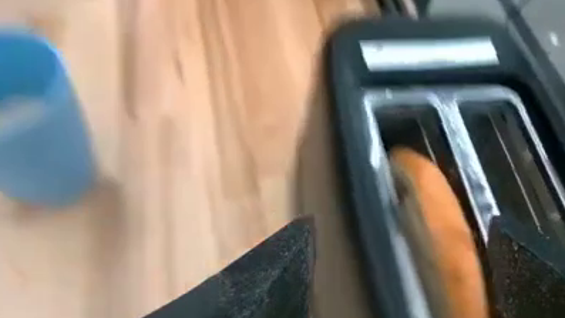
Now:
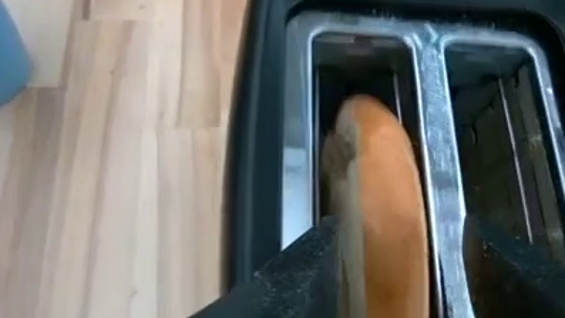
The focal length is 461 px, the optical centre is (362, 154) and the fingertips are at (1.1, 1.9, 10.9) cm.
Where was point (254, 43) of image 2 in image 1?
[339, 126]
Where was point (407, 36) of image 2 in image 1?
[432, 101]
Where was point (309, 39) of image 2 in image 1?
[372, 113]
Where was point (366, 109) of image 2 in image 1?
[406, 156]
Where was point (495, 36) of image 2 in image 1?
[487, 94]
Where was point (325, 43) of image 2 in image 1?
[381, 114]
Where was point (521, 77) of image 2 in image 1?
[508, 118]
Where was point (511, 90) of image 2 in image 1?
[502, 127]
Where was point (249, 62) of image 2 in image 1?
[340, 141]
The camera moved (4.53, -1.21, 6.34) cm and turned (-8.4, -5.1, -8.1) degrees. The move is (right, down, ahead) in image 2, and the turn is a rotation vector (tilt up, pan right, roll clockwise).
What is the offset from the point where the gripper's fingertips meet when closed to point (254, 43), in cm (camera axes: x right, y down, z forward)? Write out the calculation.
Match in image 1: (339, 126)
Lens distortion: small
Corrected for the turn = (339, 126) rotated by (8.4, 5.1, 8.1) degrees = (389, 57)
Shift in x = 389 - 254 = 135 px
Pixels from centre = 389 - 362 = 27 px
Depth = (focal length * move right - pixels from centre * move ahead) / shift = (461 * 4.53 - 27 * 6.34) / 135 = (2088.33 - 171.18) / 135 = 1917.15 / 135 = 14.2 cm
Right of the camera = (x - centre x) * depth / focal length = (254 - 362) * 14.2 / 461 = -3.3 cm
Down from the camera = (y - centre y) * depth / focal length = (43 - 154) * 14.2 / 461 = -3.4 cm
From the fingertips = (right, down, depth) - fingertips = (-3.3, -3.4, 14.2) - (1.1, 1.9, 10.9) = (-4.4, -5.3, 3.3) cm
Between the fingers? no
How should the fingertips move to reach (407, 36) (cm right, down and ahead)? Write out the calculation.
Match in image 1: (432, 101)
Lens distortion: small
Corrected for the turn = (432, 101) rotated by (8.4, 5.1, 8.1) degrees = (489, 43)
Shift in x = 489 - 407 = 82 px
Pixels from centre = 489 - 362 = 127 px
Depth = (focal length * move right - pixels from centre * move ahead) / shift = (461 * 4.53 - 127 * 6.34) / 82 = (2088.33 - 805.18) / 82 = 1283.15 / 82 = 15.6 cm
Right of the camera = (x - centre x) * depth / focal length = (407 - 362) * 15.6 / 461 = 1.5 cm
Down from the camera = (y - centre y) * depth / focal length = (36 - 154) * 15.6 / 461 = -4.0 cm
From the fingertips = (right, down, depth) - fingertips = (1.5, -4.0, 15.6) - (1.1, 1.9, 10.9) = (0.4, -5.9, 4.7) cm
Between the fingers? no
